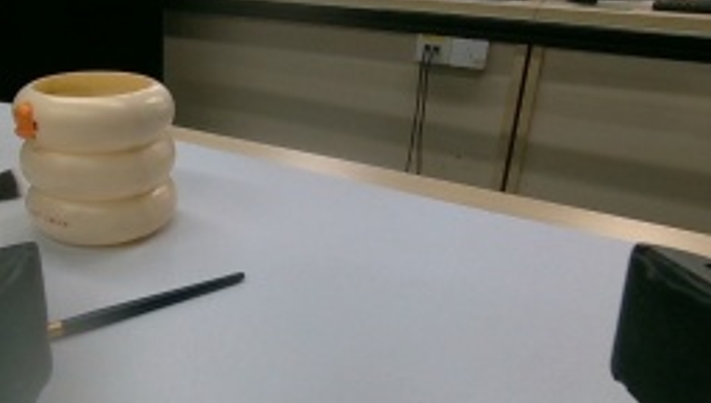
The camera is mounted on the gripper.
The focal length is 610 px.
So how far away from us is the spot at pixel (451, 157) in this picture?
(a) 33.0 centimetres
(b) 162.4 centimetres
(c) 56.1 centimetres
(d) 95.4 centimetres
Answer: b
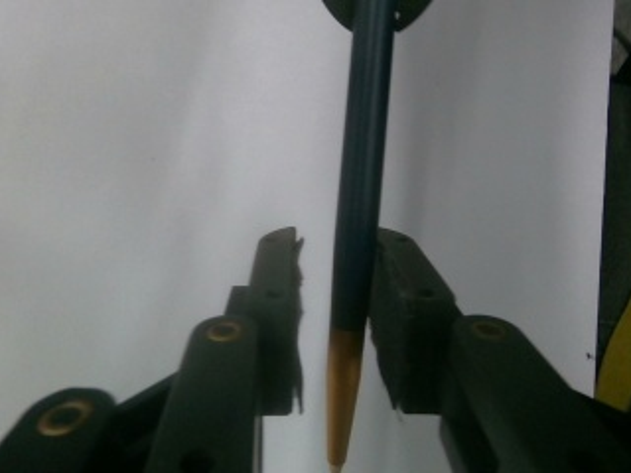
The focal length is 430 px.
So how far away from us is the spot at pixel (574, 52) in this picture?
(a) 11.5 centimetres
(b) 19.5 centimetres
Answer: b
